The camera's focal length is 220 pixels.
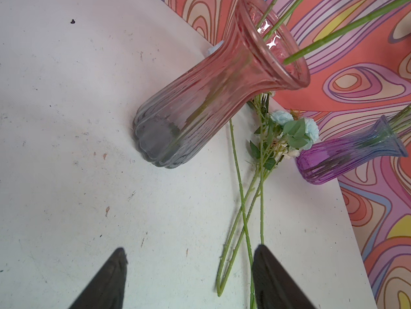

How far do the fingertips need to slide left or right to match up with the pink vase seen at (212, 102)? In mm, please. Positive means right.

28

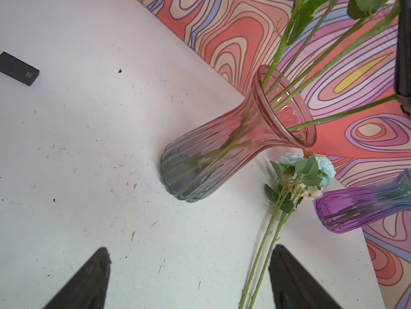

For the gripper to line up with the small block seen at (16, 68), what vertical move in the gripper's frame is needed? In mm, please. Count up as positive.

32

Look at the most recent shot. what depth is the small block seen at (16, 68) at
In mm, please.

290

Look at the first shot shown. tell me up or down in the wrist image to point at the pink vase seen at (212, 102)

up

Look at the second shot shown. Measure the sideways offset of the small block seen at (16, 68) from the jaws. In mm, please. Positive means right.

-226

